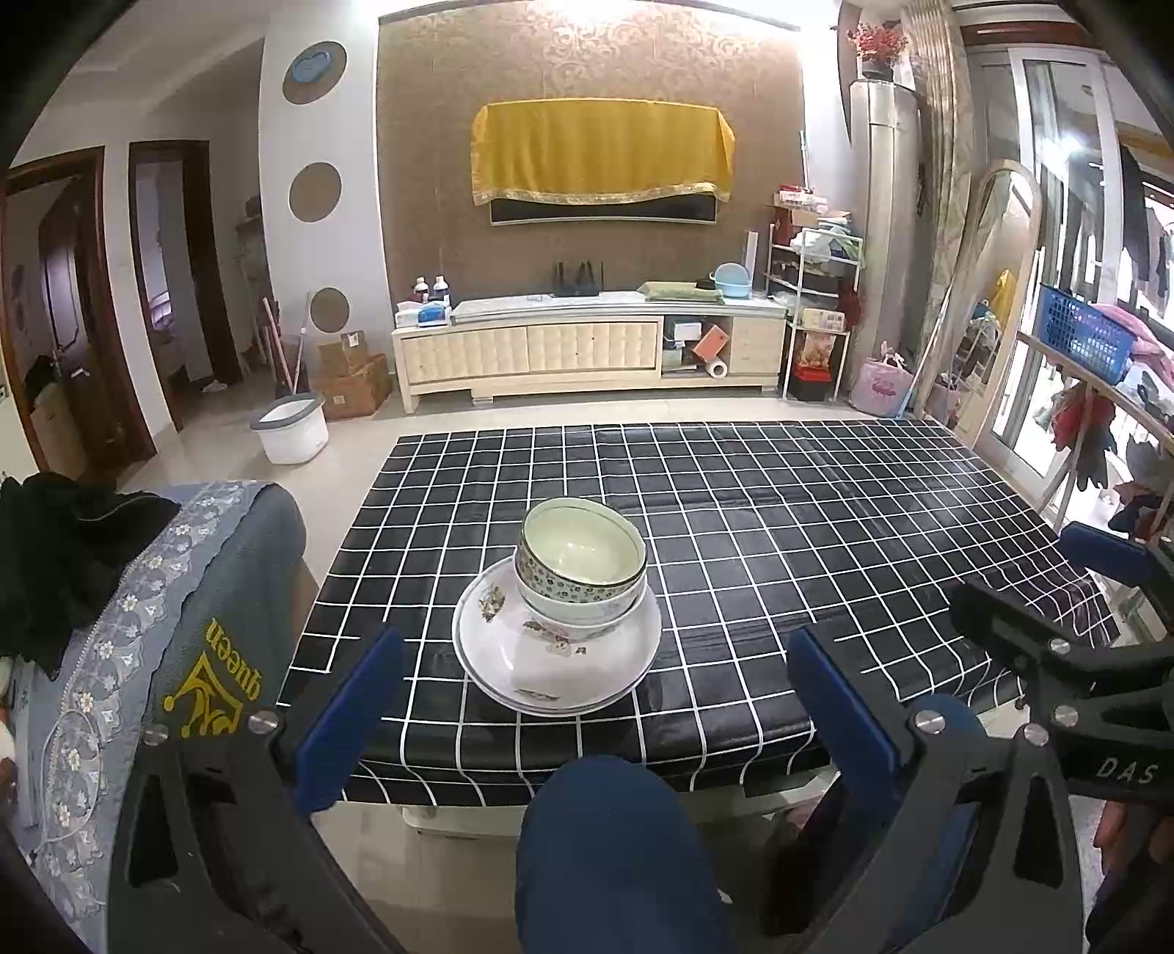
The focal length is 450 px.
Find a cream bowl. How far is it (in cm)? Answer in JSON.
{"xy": [580, 551], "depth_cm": 36.1}
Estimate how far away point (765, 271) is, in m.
1.962
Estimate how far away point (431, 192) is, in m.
1.626
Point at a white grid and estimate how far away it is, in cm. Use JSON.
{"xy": [797, 511], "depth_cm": 58.0}
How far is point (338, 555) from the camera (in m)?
0.510
